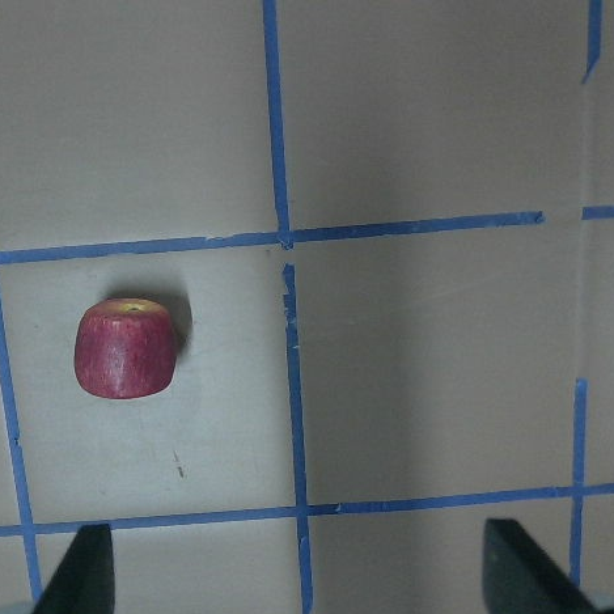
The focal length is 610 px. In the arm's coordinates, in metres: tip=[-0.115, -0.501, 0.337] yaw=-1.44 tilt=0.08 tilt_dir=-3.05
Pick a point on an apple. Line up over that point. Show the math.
Apple: at (126, 346)
Where the gripper would land: (263, 311)
Gap right in the image ≈ -0.102 m
Gap up in the image ≈ -0.015 m
Image right, in the arm's axes = (cos(yaw), sin(yaw)) = (cos(-1.44), sin(-1.44)) = (0.130, -0.991)
Image up, in the arm's axes = (-sin(yaw), cos(yaw)) = (0.991, 0.130)
Move = gap right × image right + gap up × image up = -0.102 × (0.130, -0.991) + (-0.015) × (0.991, 0.130) = (-0.028, 0.099) m
Goal = tip + move = (-0.115, -0.501) + (-0.028, 0.099) = (-0.143, -0.402) m
Length of the move = √((-0.028)² + 0.099²) = 0.103 m
Lined up to begin with (within 0.02 m)? 0.103 ≥ 0.02, so no
